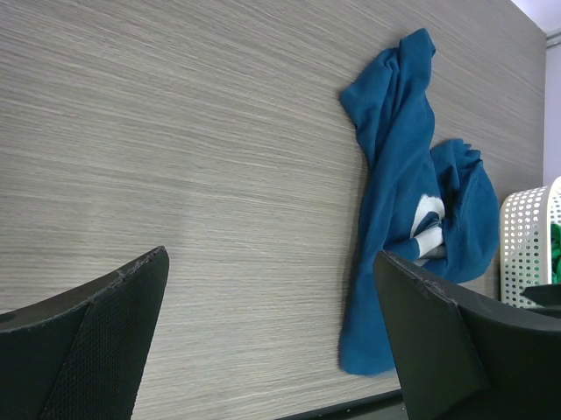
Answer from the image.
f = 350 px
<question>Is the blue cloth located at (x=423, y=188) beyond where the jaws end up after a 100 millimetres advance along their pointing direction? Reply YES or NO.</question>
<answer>YES</answer>
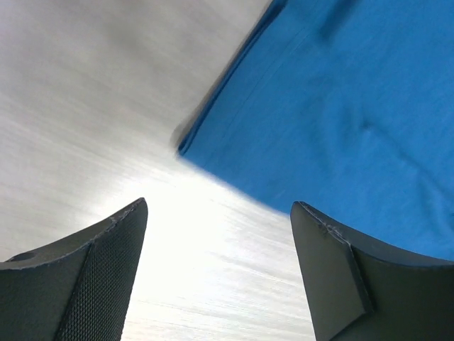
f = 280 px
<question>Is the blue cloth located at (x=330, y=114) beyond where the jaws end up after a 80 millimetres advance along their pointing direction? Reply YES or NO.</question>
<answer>YES</answer>
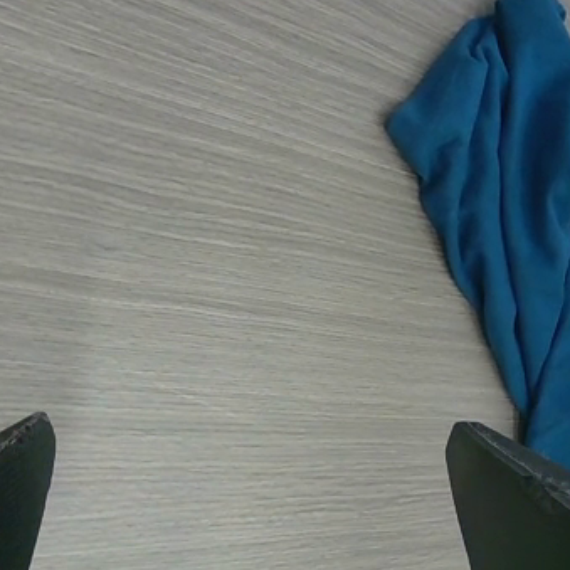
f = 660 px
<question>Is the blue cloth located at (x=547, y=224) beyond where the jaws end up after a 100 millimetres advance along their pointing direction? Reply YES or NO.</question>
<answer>YES</answer>
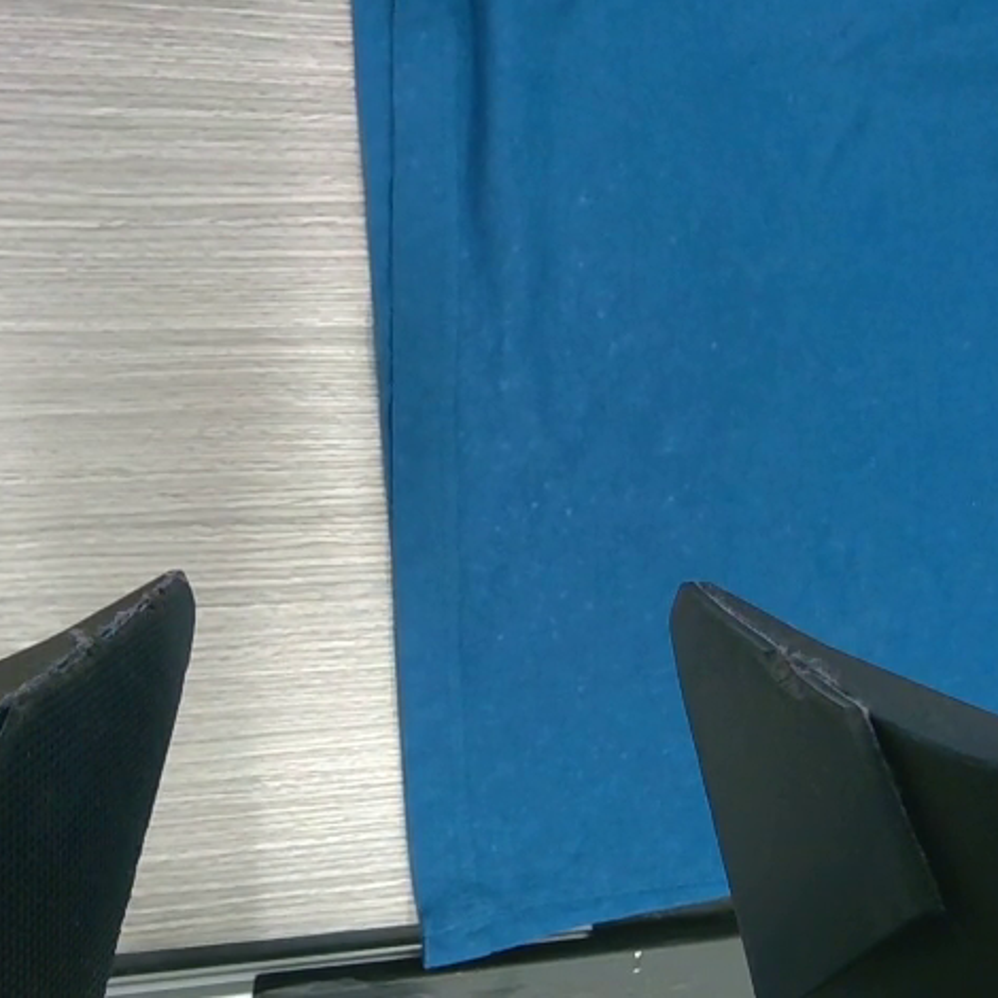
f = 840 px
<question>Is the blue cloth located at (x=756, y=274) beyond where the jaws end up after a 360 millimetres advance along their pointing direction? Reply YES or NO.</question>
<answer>NO</answer>
